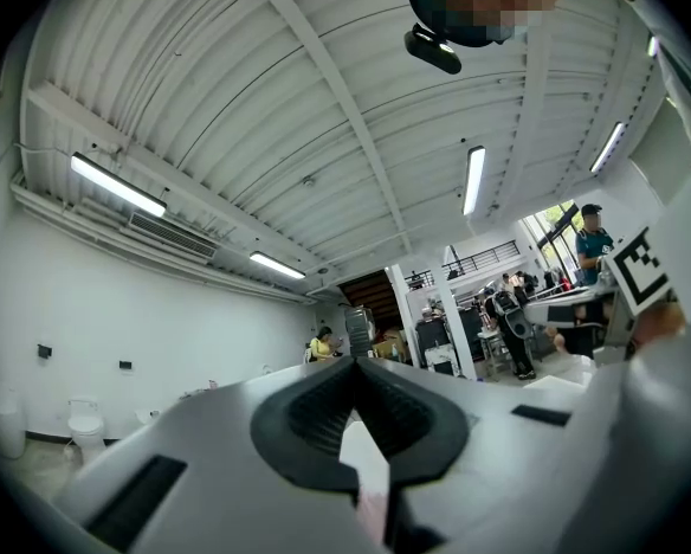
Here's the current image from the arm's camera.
please estimate depth for point (x=437, y=139)
Answer:
1.49 metres
Length of the straight line joining point (x=210, y=152) and point (x=458, y=320)?
Answer:
4.23 metres
Does point (x=458, y=320) fall at a range of less than 6.5 metres from the camera? (yes/no)
Answer:
yes
Can you estimate how far point (x=412, y=156) is from point (x=411, y=159)?
Answer:
0.03 metres
Find the distance between point (x=241, y=378) and point (x=347, y=127).
Answer:
4.10 metres
